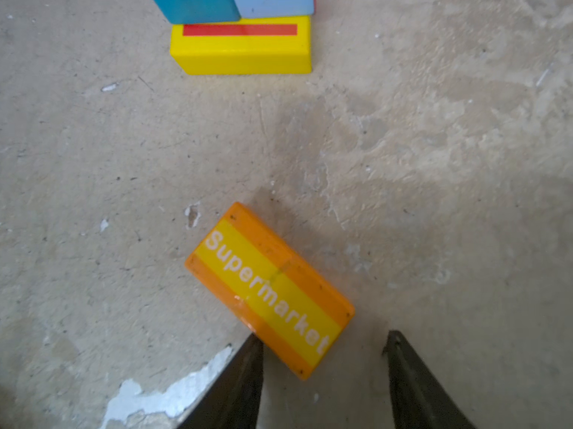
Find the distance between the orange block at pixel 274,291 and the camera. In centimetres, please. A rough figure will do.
9 centimeters
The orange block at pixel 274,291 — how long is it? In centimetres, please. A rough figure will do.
6 centimeters
